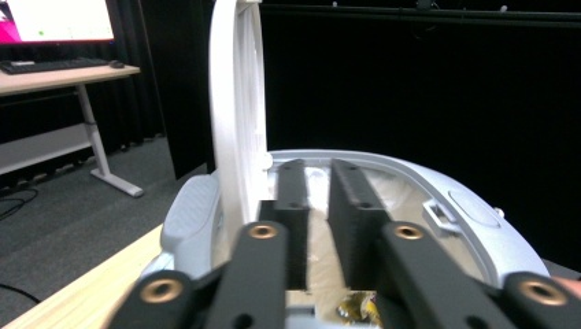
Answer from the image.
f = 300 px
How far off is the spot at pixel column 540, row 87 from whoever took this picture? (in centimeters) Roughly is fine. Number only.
94
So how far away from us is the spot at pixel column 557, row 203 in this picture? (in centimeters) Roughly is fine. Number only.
106
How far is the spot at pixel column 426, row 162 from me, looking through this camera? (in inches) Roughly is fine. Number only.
49
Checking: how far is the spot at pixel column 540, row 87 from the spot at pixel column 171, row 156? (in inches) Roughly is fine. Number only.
63
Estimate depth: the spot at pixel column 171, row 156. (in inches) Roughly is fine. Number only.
63
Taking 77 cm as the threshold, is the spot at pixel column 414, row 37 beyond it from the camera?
yes
